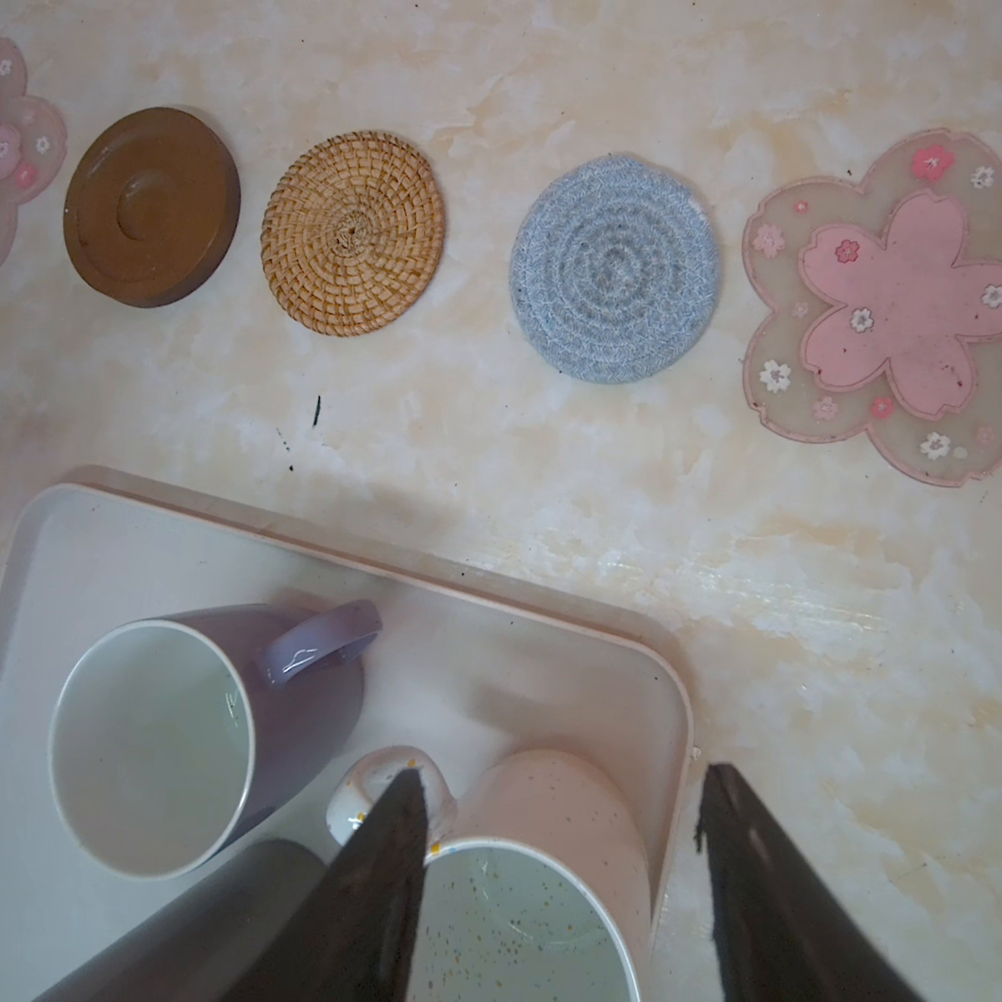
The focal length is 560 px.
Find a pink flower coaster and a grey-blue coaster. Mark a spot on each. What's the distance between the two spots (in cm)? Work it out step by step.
Pink flower coaster: at (931, 301), depth ~ 25.8 cm
Grey-blue coaster: at (614, 259), depth ~ 28.2 cm
Difference across the image ~ 14.6 cm
Depth difference = 28.2 - 25.8 = 2.4 cm
Total distance = sqrt(difference across the image**2 + depth difference**2) = sqrt(14.6**2 + 2.4**2) = 14.8 cm
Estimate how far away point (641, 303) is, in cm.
27.9
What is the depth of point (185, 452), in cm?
31.6
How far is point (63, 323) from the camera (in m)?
0.34
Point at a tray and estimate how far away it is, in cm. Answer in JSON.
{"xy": [491, 676], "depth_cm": 27.2}
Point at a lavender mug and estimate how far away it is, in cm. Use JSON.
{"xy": [174, 694], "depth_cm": 25.4}
